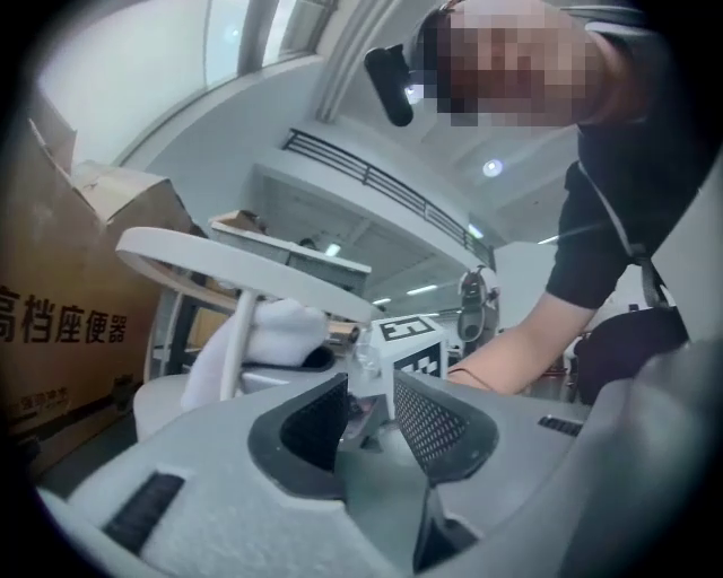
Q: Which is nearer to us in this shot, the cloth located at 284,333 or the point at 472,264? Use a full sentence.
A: Comparing how far the cloth located at 284,333 and the point at 472,264 are from the camera, the nearer is the cloth located at 284,333.
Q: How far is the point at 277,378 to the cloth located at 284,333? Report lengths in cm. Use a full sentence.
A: The Euclidean distance from the point at 277,378 to the cloth located at 284,333 measures 3.9 cm.
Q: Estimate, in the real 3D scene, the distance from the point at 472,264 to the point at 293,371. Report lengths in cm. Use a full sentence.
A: Measured point to point, the point at 472,264 and the point at 293,371 are 413.6 cm apart.
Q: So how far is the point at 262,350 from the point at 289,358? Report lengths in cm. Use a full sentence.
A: A straight line from the point at 262,350 to the point at 289,358 would be 2.4 cm long.
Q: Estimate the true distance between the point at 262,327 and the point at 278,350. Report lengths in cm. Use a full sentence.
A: The distance of the point at 262,327 from the point at 278,350 is about 2.3 cm.
